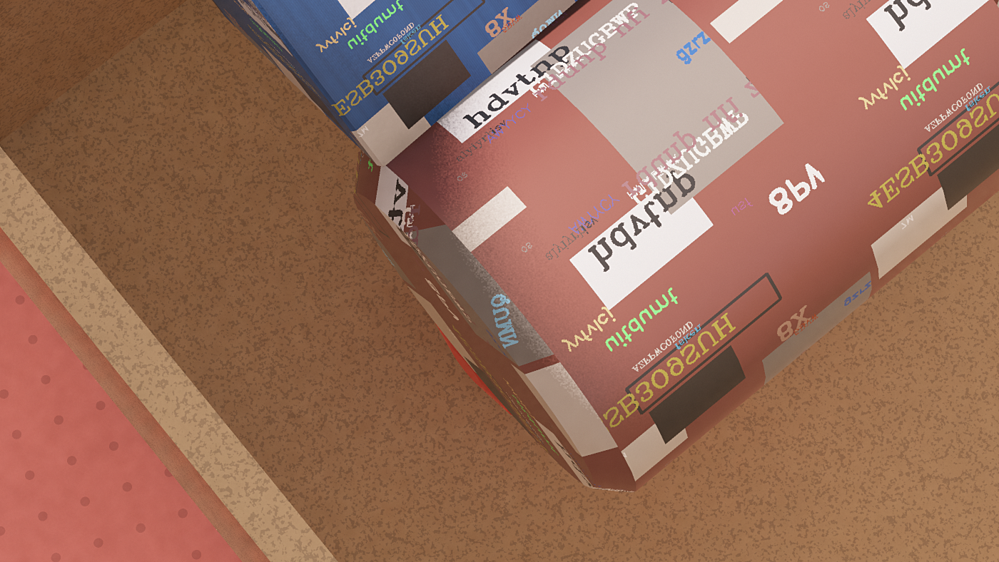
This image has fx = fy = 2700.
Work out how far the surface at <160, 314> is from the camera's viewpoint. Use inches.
26.7
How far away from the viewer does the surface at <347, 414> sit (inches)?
26.5
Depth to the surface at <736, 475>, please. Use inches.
26.3
